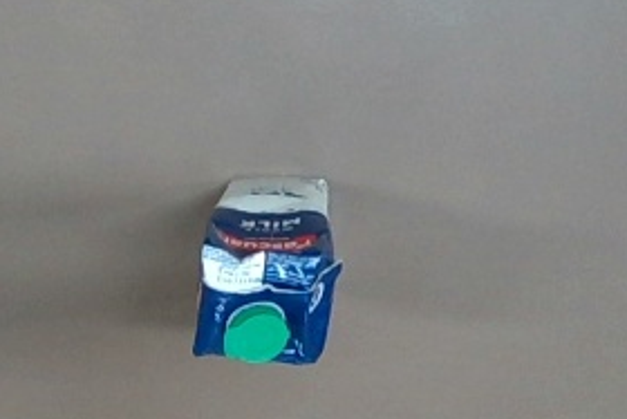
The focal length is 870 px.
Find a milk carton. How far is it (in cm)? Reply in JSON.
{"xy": [269, 258], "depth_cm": 44.9}
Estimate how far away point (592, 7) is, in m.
0.616
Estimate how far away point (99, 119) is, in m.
0.642
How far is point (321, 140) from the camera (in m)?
0.637
